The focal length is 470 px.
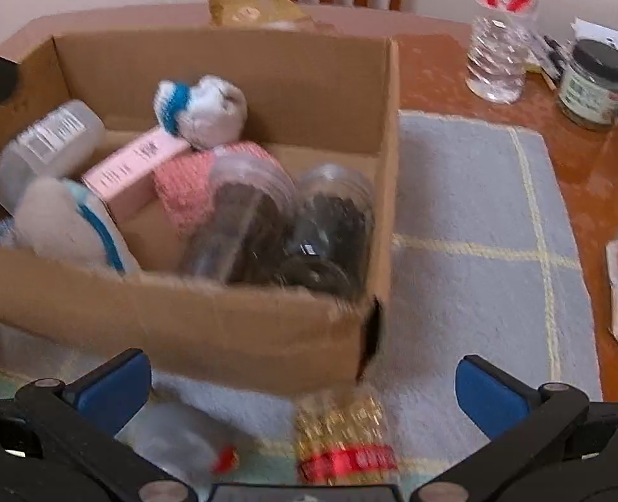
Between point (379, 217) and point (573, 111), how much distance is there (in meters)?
0.345

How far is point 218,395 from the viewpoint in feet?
0.793

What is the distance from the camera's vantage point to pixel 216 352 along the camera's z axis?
19.7 centimetres

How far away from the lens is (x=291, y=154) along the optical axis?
1.203 ft

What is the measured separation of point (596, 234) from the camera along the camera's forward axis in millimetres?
320

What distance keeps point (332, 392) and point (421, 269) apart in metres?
0.118

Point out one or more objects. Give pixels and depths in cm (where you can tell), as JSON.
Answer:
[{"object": "red band", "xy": [346, 464]}, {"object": "water bottle", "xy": [506, 2]}, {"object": "black-lidded jar", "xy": [595, 84], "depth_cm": 37.8}, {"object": "pale blue checked cloth", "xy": [474, 218], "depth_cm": 32.6}]

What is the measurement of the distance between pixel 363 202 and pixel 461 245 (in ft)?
0.269

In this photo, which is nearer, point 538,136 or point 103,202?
point 103,202

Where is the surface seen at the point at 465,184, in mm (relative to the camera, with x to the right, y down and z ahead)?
(121, -51, 349)

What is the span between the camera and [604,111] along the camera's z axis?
0.392 m

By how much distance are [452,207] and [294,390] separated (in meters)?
0.187

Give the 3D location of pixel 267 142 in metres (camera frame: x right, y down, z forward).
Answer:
(-0.033, -0.087, 0.372)

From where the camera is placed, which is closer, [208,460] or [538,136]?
[208,460]

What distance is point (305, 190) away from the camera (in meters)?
0.276

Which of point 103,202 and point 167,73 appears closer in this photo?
point 103,202

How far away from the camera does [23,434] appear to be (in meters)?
0.076

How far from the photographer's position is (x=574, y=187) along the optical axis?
0.356 m
